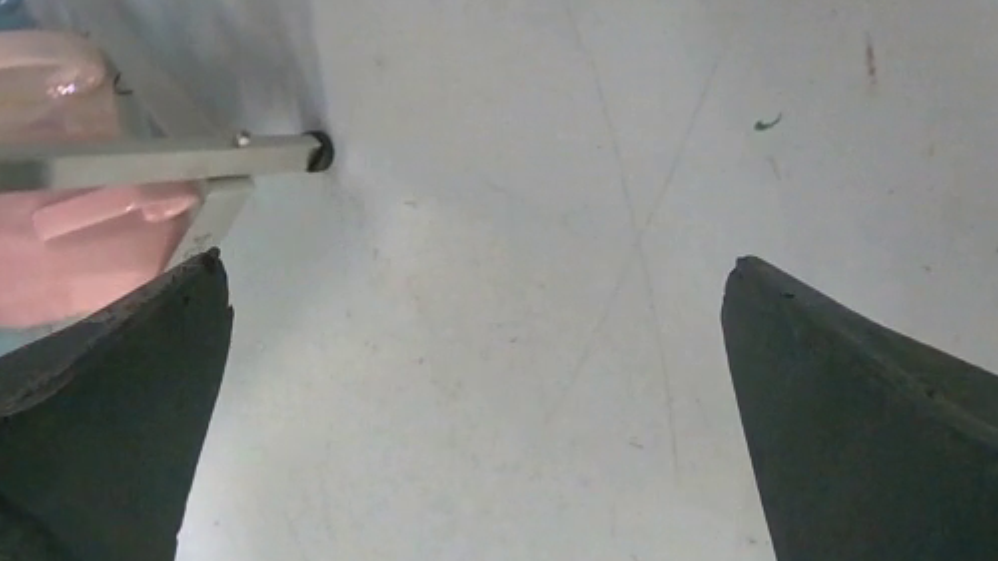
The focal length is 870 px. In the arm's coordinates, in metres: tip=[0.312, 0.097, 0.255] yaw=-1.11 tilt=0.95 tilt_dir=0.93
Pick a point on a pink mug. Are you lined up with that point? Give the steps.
Pink mug: pixel (31, 257)
Going straight down, the gripper lands at: (794, 176)
Error right in the image ≈ -0.307 m
Error up in the image ≈ -0.043 m
Image right, in the arm's axes = (cos(yaw), sin(yaw)) = (cos(-1.11), sin(-1.11)) = (0.445, -0.896)
Image up, in the arm's axes = (-sin(yaw), cos(yaw)) = (0.896, 0.445)
Move = error right * image right + error up * image up = -0.307 * (0.445, -0.896) + (-0.043) * (0.896, 0.445) = (-0.175, 0.256) m
Target = tip + move = (0.312, 0.097) + (-0.175, 0.256) = (0.137, 0.353) m
Length of the move = sqrt((-0.175)^2 + 0.256^2) = 0.310 m
Lined up (within 0.02 m)? 0.310 >= 0.02, so no
